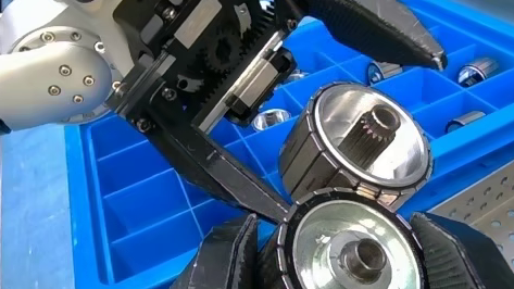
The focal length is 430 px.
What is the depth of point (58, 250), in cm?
30.7
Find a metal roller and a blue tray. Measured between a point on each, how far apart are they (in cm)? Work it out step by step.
Metal roller: pixel (352, 139), depth ≈ 11.0 cm
Blue tray: pixel (115, 164), depth ≈ 32.6 cm
Gap across the image ≈ 14.6 cm
Depth gap = 32.6 − 11.0 = 21.6 cm
Straight-line distance = √(gap across the image² + depth gap²) = √(14.6² + 21.6²) = 26.1 cm
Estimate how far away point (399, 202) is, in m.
0.109
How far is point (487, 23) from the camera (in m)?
0.348
